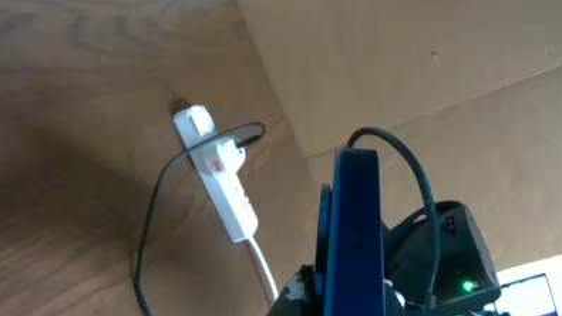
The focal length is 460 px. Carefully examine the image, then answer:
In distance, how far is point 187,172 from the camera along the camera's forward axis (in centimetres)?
65.6

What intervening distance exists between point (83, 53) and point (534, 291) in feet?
10.166

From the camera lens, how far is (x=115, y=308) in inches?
18.70

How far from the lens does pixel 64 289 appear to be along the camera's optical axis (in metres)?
0.434

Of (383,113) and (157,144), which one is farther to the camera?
(383,113)

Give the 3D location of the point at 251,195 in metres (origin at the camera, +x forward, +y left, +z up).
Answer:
(0.796, 0.047, -0.063)

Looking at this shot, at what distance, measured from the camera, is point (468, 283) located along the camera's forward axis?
0.276 m

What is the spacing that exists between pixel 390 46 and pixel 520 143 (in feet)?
1.100

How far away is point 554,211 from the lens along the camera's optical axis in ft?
2.974

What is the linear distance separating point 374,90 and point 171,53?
17.43 inches

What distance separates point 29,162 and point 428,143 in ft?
2.458

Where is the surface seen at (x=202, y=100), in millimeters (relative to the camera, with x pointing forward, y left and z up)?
(762, 122, 93)

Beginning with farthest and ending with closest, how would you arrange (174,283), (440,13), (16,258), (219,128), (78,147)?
(440,13) > (219,128) > (174,283) > (78,147) > (16,258)

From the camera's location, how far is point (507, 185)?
927 mm

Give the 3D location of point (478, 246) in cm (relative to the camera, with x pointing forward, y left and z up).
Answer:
(27.7, -12.4, -5.6)

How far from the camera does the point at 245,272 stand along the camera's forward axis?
70.6 cm

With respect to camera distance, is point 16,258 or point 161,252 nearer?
point 16,258

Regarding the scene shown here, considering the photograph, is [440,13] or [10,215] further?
[440,13]

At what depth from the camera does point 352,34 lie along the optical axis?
3.152ft

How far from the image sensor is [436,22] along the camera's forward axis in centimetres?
89.3

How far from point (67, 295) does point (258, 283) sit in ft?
1.111

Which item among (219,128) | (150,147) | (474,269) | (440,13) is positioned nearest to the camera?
(474,269)

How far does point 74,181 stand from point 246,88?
495 millimetres
